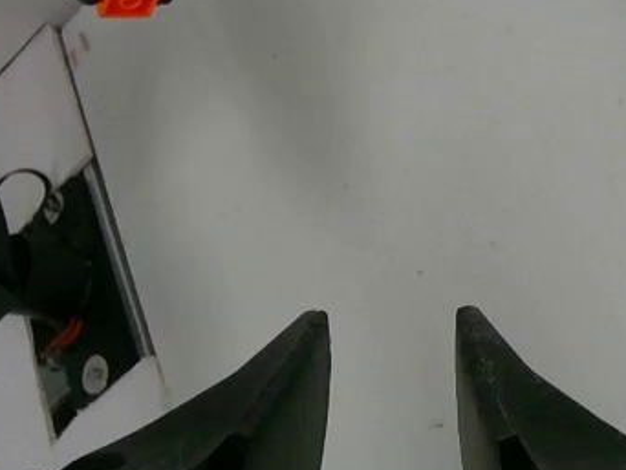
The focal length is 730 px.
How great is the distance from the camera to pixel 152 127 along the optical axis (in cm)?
62.1

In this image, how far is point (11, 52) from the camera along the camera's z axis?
0.779 meters

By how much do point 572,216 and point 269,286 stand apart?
0.213 metres

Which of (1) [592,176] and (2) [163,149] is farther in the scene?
(2) [163,149]

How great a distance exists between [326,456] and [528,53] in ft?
0.874

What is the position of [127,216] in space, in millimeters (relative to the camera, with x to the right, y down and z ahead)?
(-148, -15, 615)

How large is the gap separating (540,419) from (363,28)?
441 mm

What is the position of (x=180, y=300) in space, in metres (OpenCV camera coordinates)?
(-0.095, 0.048, 0.551)

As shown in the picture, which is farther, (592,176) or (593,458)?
(592,176)

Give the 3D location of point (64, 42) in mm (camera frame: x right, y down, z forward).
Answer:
(-239, -188, 744)

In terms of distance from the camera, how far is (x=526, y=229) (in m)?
0.385

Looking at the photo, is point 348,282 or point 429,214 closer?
point 429,214

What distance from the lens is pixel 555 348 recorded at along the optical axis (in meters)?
0.359

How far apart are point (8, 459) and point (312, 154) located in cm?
37.0

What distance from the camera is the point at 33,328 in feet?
2.124

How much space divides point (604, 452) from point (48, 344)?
1.996ft

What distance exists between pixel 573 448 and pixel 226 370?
17.51 inches

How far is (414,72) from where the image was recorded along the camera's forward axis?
1.504ft

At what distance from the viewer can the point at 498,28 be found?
424 millimetres

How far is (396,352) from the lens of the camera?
42.1cm

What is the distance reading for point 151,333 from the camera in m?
0.564

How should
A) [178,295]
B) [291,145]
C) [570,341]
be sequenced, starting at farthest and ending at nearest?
[178,295] > [291,145] > [570,341]

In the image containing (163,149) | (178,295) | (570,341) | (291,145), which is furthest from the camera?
(163,149)
